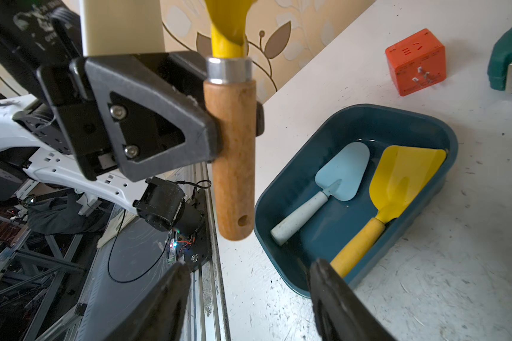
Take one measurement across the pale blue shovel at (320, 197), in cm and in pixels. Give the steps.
Real span ≈ 18.5 cm
Edges: (274, 240), (369, 153)
Span in pixels = √((369 − 274)² + (240 − 153)²) = 129 px
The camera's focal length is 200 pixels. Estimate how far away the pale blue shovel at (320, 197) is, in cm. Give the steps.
Depth = focal length × real span / span in pixels = 200 × 18.5 / 129 = 28.7 cm
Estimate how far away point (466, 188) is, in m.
0.219
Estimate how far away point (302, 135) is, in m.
0.422
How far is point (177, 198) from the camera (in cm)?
41.5
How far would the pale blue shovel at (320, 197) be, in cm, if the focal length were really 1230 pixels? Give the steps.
Depth = focal length × real span / span in pixels = 1230 × 18.5 / 129 = 176.4 cm
